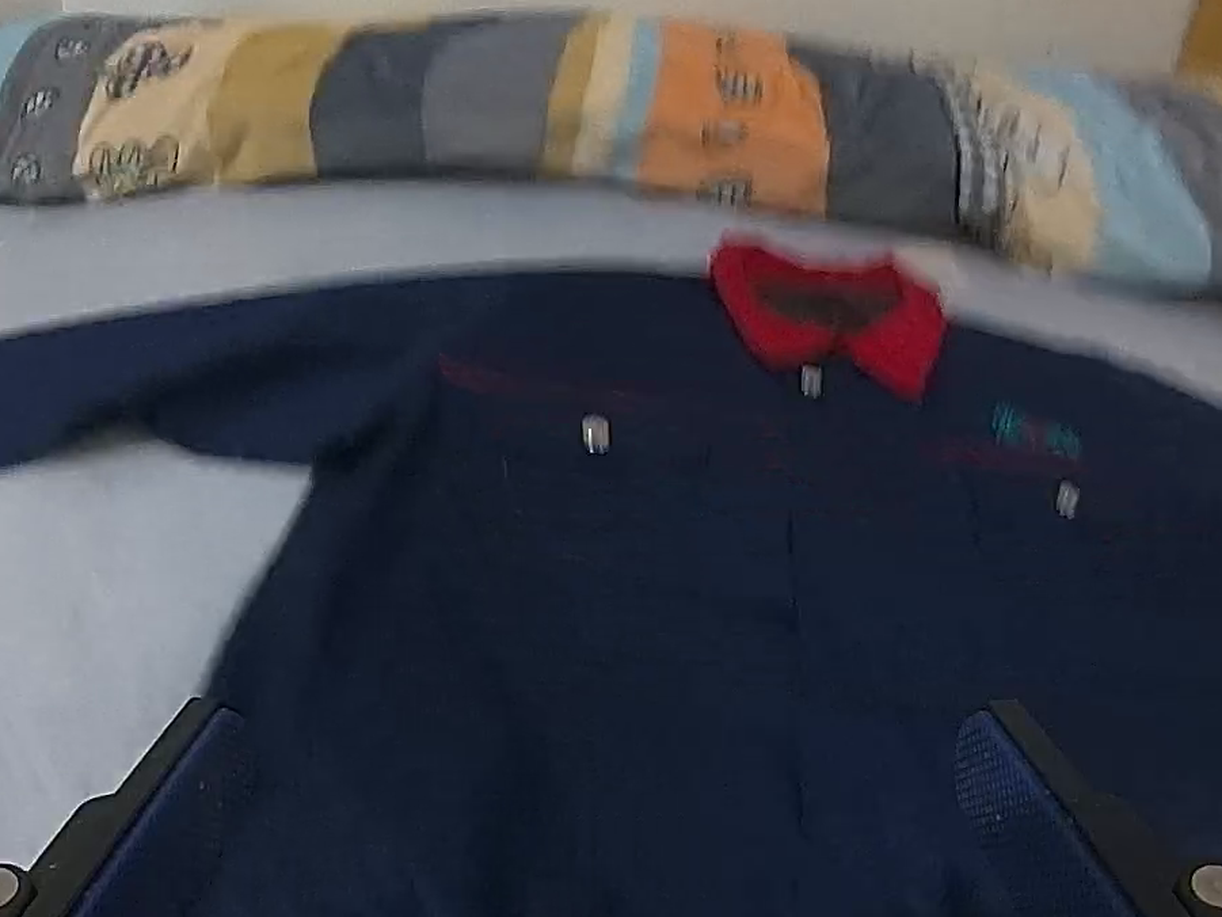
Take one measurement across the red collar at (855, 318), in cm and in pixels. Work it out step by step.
Real span: about 17.1 cm
Opposite edges: (713, 286), (943, 339)
Span in pixels = sqrt((943 - 713)^2 + (339 - 286)^2) = 236 px
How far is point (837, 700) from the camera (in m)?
0.327
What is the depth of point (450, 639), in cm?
33.9
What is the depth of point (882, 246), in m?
0.728
